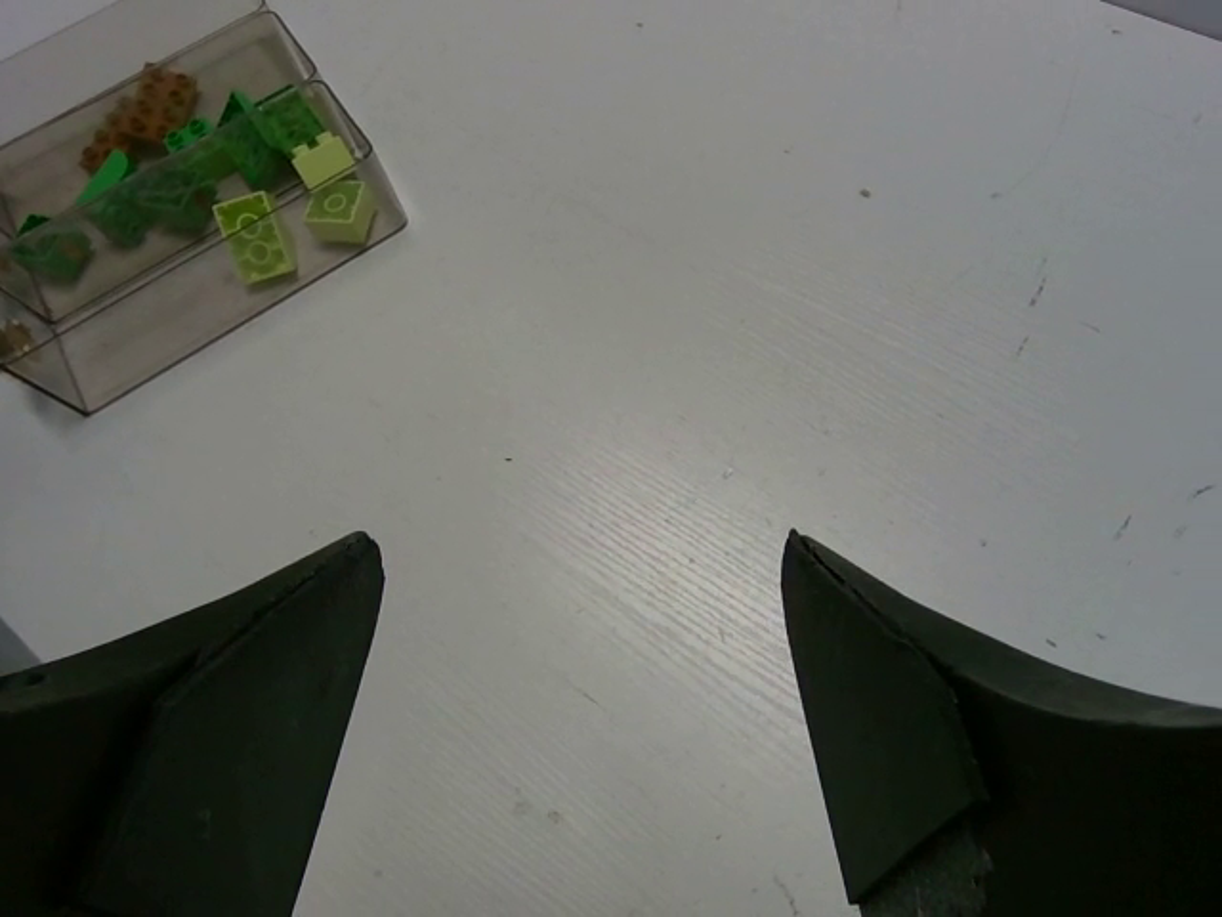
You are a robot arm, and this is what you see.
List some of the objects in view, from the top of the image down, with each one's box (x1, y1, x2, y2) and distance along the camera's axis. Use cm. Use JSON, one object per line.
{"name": "clear plastic box", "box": [0, 0, 407, 415], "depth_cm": 46.6}
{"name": "brown toy brick", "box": [137, 65, 199, 130], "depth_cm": 51.1}
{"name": "lime green toy brick", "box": [258, 86, 327, 155], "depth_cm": 45.5}
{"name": "green toy brick", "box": [218, 92, 286, 191], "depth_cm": 45.4}
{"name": "brown toy brick", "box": [80, 117, 132, 174], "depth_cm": 50.5}
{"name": "lime green toy brick", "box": [164, 118, 237, 181], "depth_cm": 44.7}
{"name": "green toy brick", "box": [164, 118, 212, 155], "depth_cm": 48.5}
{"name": "lime green toy brick", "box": [292, 132, 355, 189], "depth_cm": 44.0}
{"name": "lime green toy brick", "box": [76, 149, 151, 248], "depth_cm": 44.4}
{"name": "green toy brick", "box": [76, 149, 136, 204], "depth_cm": 46.6}
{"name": "lime green toy brick", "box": [137, 164, 218, 235], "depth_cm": 46.1}
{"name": "lime green toy brick", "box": [304, 180, 376, 245], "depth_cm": 43.1}
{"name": "green toy brick", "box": [84, 185, 153, 248], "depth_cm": 45.2}
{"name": "lime green toy brick", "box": [214, 191, 296, 285], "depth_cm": 42.8}
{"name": "lime green toy brick", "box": [10, 214, 94, 283], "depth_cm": 45.4}
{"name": "brown toy brick", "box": [0, 319, 34, 359], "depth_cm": 41.7}

